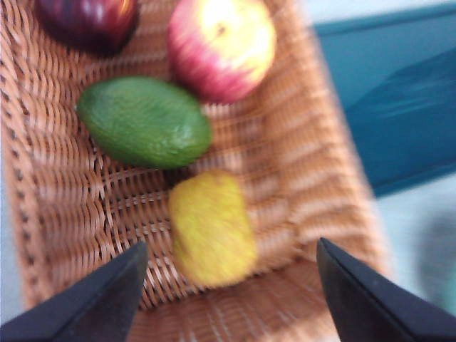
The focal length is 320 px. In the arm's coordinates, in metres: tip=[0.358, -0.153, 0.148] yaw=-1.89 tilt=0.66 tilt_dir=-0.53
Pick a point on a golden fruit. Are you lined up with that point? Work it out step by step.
Golden fruit: at (211, 228)
Spot straight below the gripper: (218, 255)
Gap right in the picture ≈ -0.004 m
Gap up in the picture ≈ 0.015 m
Picture right, in the arm's axes = (cos(yaw), sin(yaw)) = (cos(-1.89), sin(-1.89)) = (-0.314, -0.949)
Picture up, in the arm's axes = (-sin(yaw), cos(yaw)) = (0.949, -0.314)
Move = gap right · picture right + gap up · picture up = -0.004 · (-0.314, -0.949) + 0.015 · (0.949, -0.314) = (0.015, -0.001) m
Goal = tip + move = (0.358, -0.153) + (0.015, -0.001) = (0.373, -0.154) m
Distance to move = √(0.015² + (-0.001)²) = 0.015 m
Lined up (within 0.02 m)? 0.015 < 0.02, so yes
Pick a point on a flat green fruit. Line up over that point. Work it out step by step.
Flat green fruit: at (143, 121)
Spot straight below the gripper: (218, 255)
Gap right in the picture ≈ -0.045 m
Gap up in the picture ≈ 0.076 m
Picture right, in the arm's axes = (cos(yaw), sin(yaw)) = (cos(-1.89), sin(-1.89)) = (-0.314, -0.949)
Picture up, in the arm's axes = (-sin(yaw), cos(yaw)) = (0.949, -0.314)
Move = gap right · picture right + gap up · picture up = -0.045 · (-0.314, -0.949) + 0.076 · (0.949, -0.314) = (0.086, 0.019) m
Goal = tip + move = (0.358, -0.153) + (0.086, 0.019) = (0.444, -0.134) m
Distance to move = √(0.086² + 0.019²) = 0.088 m
Lined up to begin with (within 0.02 m)? 0.088 ≥ 0.02, so no
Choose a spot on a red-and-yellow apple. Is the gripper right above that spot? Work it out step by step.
Red-and-yellow apple: at (221, 43)
Spot straight below the gripper: (218, 255)
Gap right in the picture ≈ -0.001 m
Gap up in the picture ≈ 0.120 m
Picture right, in the arm's axes = (cos(yaw), sin(yaw)) = (cos(-1.89), sin(-1.89)) = (-0.314, -0.949)
Picture up, in the arm's axes = (-sin(yaw), cos(yaw)) = (0.949, -0.314)
Move = gap right · picture right + gap up · picture up = -0.001 · (-0.314, -0.949) + 0.120 · (0.949, -0.314) = (0.114, -0.037) m
Goal = tip + move = (0.358, -0.153) + (0.114, -0.037) = (0.472, -0.190) m
Distance to move = √(0.114² + (-0.037)²) = 0.120 m
Lined up (within 0.02 m)? 0.120 ≥ 0.02, so no
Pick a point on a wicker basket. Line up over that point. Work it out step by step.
Wicker basket: at (286, 164)
Spot straight below the gripper: (218, 255)
Gap right in the picture ≈ 0.054 m
Gap up in the picture ≈ 0.066 m
Picture right, in the arm's axes = (cos(yaw), sin(yaw)) = (cos(-1.89), sin(-1.89)) = (-0.314, -0.949)
Picture up, in the arm's axes = (-sin(yaw), cos(yaw)) = (0.949, -0.314)
Move = gap right · picture right + gap up · picture up = 0.054 · (-0.314, -0.949) + 0.066 · (0.949, -0.314) = (0.046, -0.072) m
Goal = tip + move = (0.358, -0.153) + (0.046, -0.072) = (0.404, -0.225) m
Distance to move = √(0.046² + (-0.072)²) = 0.085 m
Lined up to begin with (within 0.02 m)? 0.085 ≥ 0.02, so no
